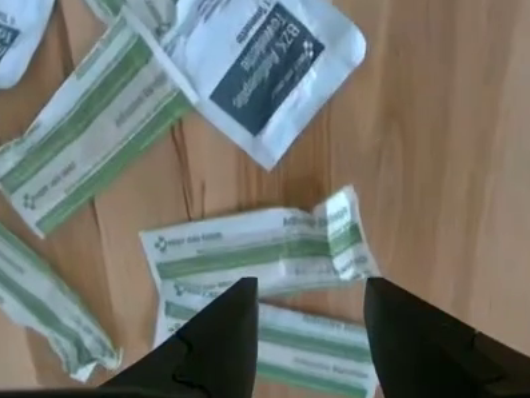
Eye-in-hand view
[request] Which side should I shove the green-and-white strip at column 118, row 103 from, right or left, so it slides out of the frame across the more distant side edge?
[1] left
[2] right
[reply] [1] left
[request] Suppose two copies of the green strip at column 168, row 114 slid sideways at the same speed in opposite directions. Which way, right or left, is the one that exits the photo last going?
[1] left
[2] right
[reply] [2] right
